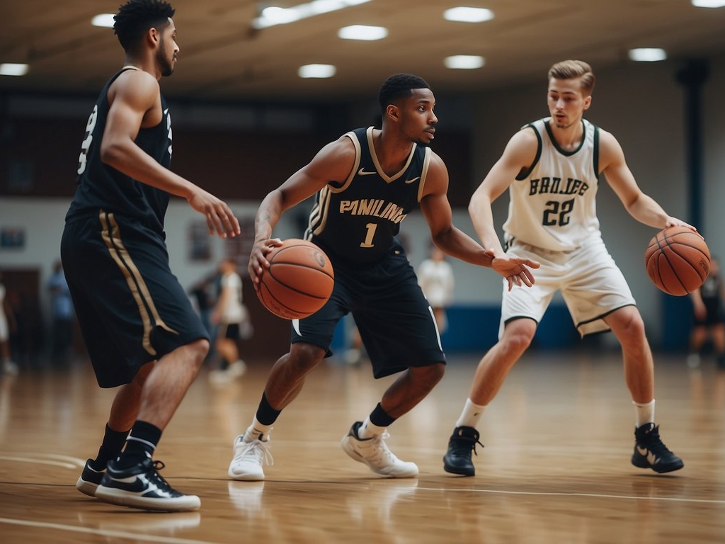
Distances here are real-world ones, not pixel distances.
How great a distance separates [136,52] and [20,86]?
61.4 feet

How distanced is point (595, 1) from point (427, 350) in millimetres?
10961

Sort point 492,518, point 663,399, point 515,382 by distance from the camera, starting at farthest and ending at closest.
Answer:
1. point 515,382
2. point 663,399
3. point 492,518

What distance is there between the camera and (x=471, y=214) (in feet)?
17.3

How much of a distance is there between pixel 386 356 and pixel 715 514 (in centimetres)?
169

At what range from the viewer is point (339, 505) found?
432 centimetres

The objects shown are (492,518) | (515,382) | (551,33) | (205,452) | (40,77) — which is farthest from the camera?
(40,77)

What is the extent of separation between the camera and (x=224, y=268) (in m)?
15.3

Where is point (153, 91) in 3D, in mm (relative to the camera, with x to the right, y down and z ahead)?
(-782, -676, 4095)

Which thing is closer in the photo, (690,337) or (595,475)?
(595,475)

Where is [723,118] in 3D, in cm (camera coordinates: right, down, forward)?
(620, -264, 1858)

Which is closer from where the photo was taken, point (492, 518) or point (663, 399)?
point (492, 518)

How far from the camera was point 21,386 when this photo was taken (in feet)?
43.5

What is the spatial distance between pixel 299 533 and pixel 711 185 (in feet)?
54.8

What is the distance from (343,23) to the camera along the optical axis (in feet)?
53.1

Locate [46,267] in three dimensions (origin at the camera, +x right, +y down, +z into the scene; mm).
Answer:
(-6216, -91, 21521)

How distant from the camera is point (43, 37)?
16994 mm

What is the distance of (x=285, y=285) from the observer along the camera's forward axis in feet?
14.4

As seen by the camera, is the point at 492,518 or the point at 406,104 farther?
the point at 406,104

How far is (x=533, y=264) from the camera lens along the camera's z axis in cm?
473

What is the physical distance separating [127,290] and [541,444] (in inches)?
131

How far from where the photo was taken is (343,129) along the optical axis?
79.1 feet

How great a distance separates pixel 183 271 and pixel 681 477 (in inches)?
693
